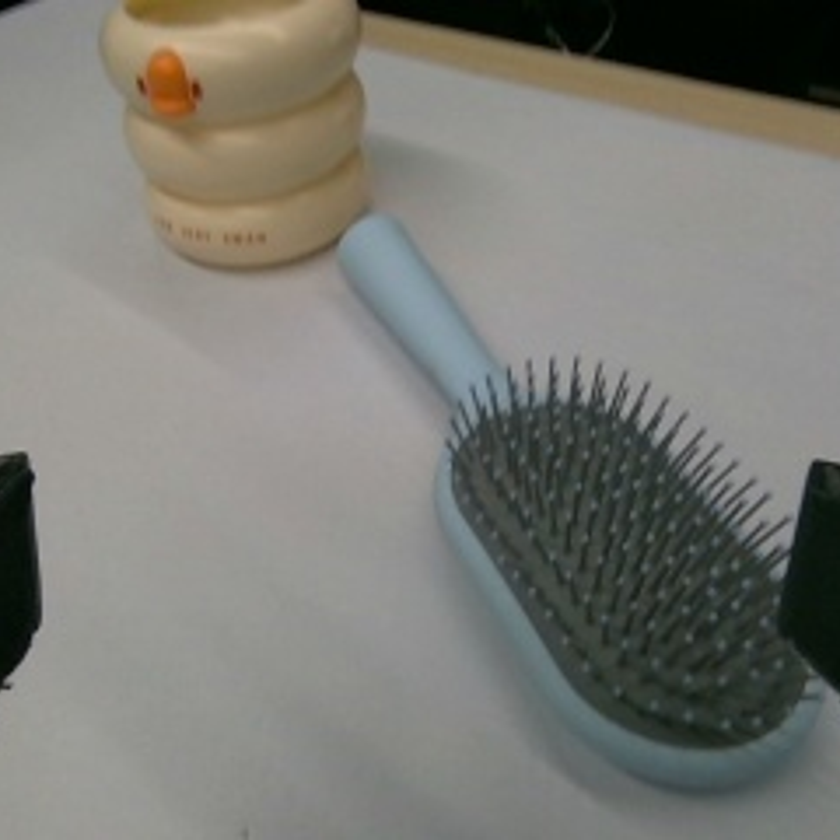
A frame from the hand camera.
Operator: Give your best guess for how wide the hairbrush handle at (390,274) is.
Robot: 25mm
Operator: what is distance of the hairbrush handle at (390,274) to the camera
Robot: 285mm
